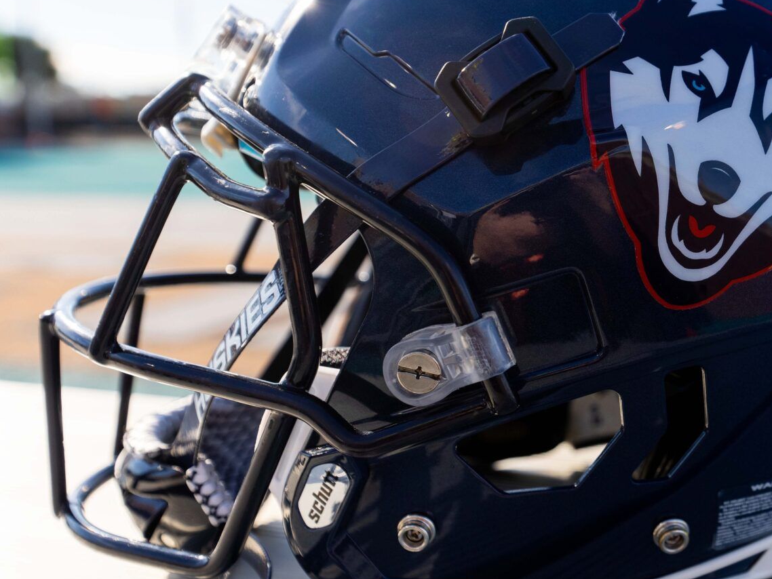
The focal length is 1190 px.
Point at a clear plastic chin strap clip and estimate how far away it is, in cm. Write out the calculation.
Pixel: (446, 359)
Opposite edges: (384, 380), (505, 340)
Size in pixels = √((505 − 384)² + (380 − 340)²) = 127 px
Physical size ≈ 4.5 cm
Depth = focal length × physical size ÷ size in pixels = 1190 × 4.5 ÷ 127 = 42.2 cm
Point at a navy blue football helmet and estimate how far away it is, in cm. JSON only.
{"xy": [538, 272], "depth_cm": 43.2}
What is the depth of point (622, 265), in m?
0.434
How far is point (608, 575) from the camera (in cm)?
46.2
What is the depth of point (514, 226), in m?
0.430
